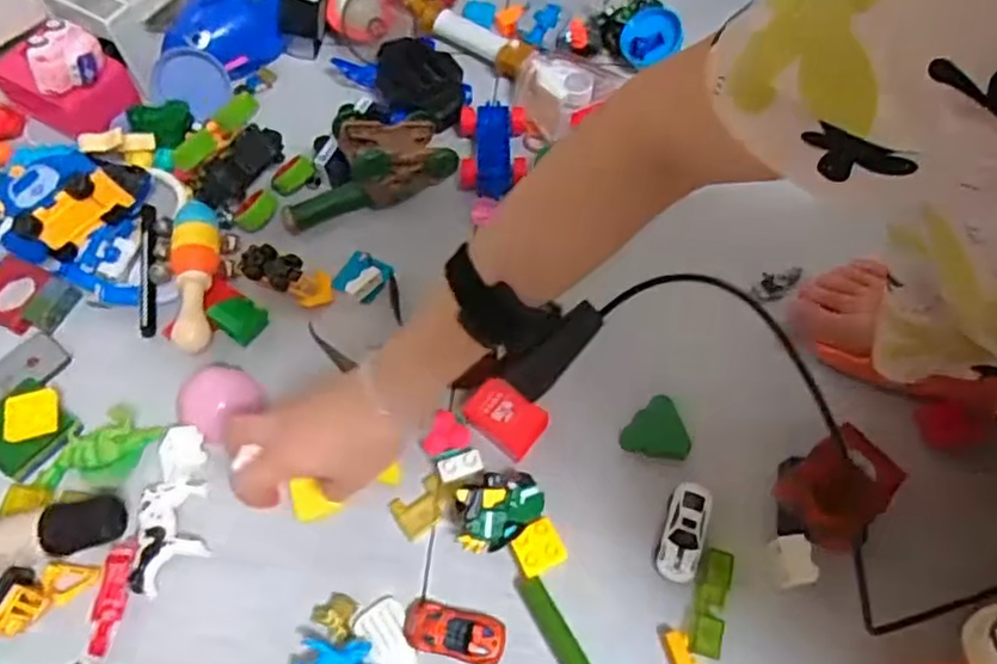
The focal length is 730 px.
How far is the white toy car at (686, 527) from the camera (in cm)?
53.8
